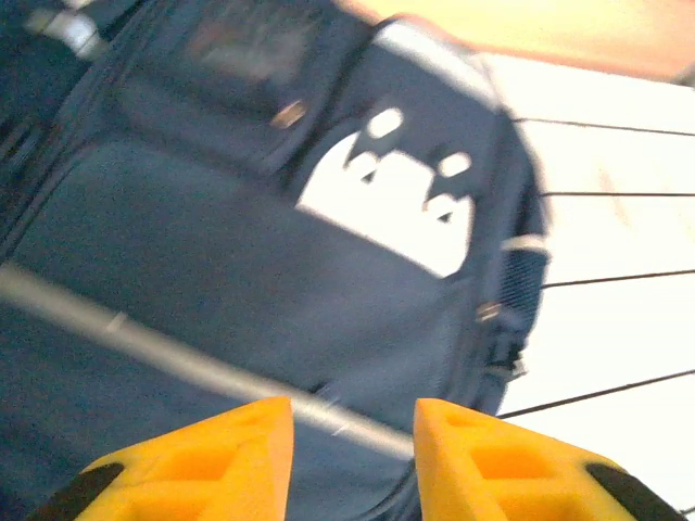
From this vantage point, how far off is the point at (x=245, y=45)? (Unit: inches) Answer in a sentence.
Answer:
From the viewpoint of this photo, the point at (x=245, y=45) is 11.6 in away.
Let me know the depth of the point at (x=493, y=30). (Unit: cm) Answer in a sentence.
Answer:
The point at (x=493, y=30) is at a depth of 53.0 cm.
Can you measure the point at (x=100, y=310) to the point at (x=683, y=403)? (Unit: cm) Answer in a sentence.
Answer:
distance from the point at (x=100, y=310) to the point at (x=683, y=403) is roughly 48.3 cm
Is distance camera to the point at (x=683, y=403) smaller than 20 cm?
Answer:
no
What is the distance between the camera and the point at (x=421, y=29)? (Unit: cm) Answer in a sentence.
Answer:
From the viewpoint of this photo, the point at (x=421, y=29) is 33.8 cm away.
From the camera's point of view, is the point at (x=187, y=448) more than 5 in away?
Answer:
no
